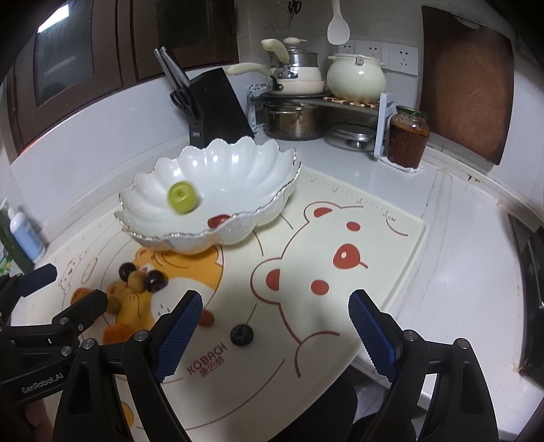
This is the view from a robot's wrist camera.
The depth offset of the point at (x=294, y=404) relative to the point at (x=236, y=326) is -4.5 cm.
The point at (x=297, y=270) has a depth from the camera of 23.2 cm.
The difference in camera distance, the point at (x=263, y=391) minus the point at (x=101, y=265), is -11.0 cm.
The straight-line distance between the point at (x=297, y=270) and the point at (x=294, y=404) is 14.3 cm.
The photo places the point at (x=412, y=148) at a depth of 37.4 cm.
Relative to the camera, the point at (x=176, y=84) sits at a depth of 37.1 cm.
